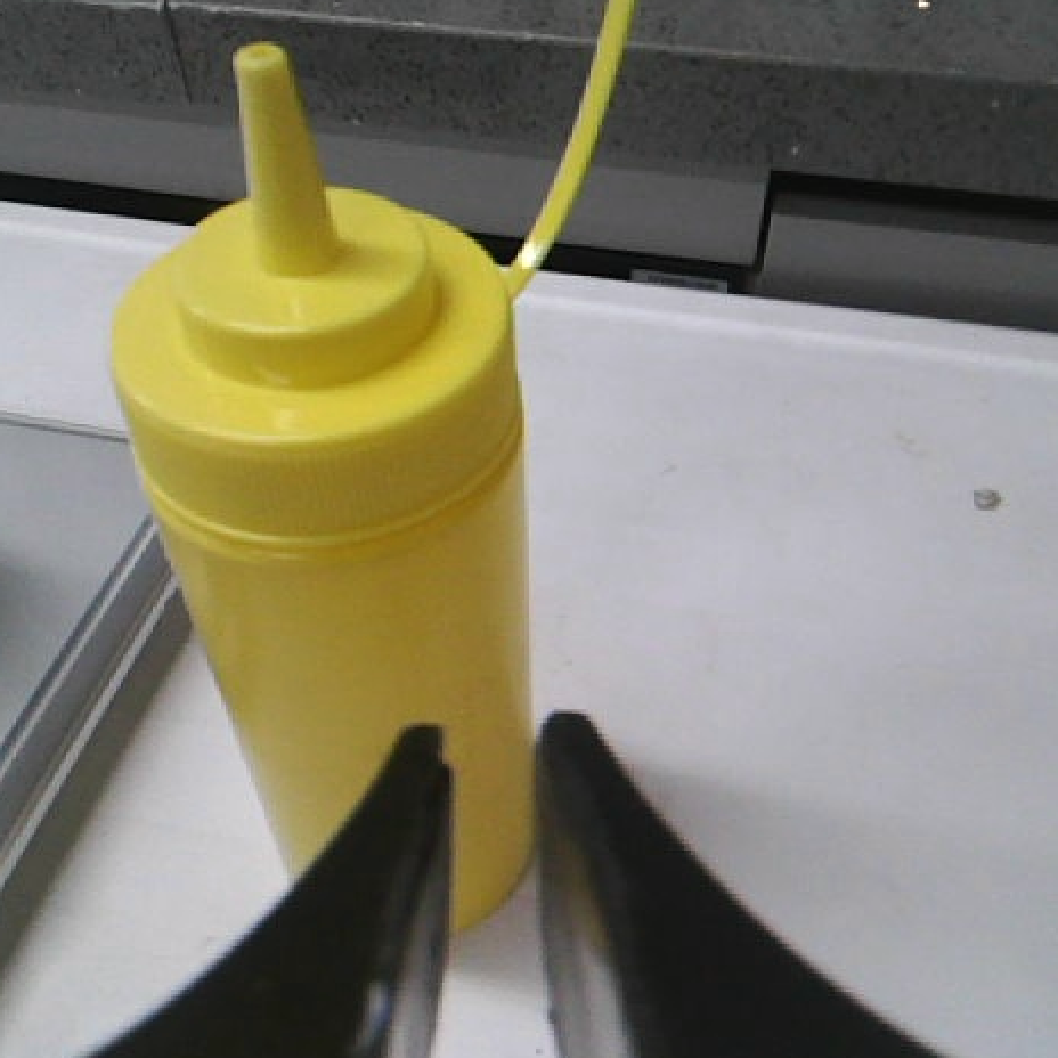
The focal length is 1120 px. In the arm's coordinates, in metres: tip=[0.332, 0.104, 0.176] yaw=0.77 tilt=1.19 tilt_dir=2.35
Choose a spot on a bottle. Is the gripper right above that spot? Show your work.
Bottle: at (320, 384)
Going straight down, the gripper lands: below the picture
Gap right in the picture: about -0.025 m
Gap up in the picture: about 0.059 m
Picture right, in the arm's axes = (cos(yaw), sin(yaw)) = (cos(0.77), sin(0.77)) = (0.718, 0.696)
Picture up, in the arm's axes = (-sin(yaw), cos(yaw)) = (-0.696, 0.718)
Move = gap right * picture right + gap up * picture up = -0.025 * (0.718, 0.696) + 0.059 * (-0.696, 0.718) = (-0.059, 0.025) m
New position = tip + move = (0.332, 0.104) + (-0.059, 0.025) = (0.273, 0.129) m
Length of the move = sqrt((-0.059)^2 + 0.025^2) = 0.064 m
Lined up (within 0.02 m)? 0.064 >= 0.02, so no
